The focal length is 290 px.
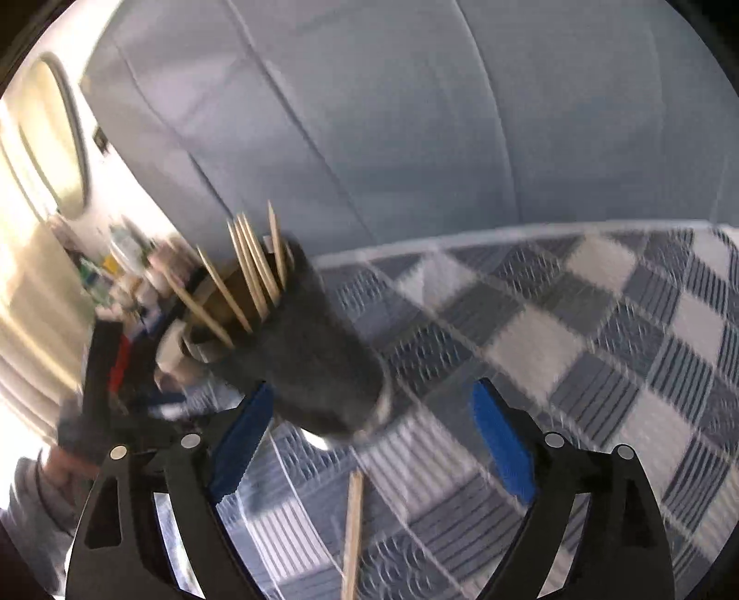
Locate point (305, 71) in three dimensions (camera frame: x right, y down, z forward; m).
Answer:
(-0.065, -0.244, 0.214)

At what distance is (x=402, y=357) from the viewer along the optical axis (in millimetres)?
284

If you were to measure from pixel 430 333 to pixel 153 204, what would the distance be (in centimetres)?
57.3

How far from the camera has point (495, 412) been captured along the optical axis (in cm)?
8.6

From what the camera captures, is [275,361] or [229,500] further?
[229,500]

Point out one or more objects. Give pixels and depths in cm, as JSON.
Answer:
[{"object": "stick", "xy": [354, 536], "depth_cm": 17.9}]

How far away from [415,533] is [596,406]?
7.04 inches

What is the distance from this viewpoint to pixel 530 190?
266 mm

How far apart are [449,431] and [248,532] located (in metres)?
0.235

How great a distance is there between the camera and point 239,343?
0.139 m

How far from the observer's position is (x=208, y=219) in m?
0.432

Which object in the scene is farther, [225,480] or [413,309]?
[413,309]

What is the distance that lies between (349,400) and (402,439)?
0.065 metres

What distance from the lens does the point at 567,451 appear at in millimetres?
60

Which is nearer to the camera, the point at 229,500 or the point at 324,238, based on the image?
the point at 229,500

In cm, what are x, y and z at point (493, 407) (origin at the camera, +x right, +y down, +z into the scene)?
(4.4, 3.6, 8.9)

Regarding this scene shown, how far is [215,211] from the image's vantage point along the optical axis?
16.19 inches

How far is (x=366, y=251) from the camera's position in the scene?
0.415m
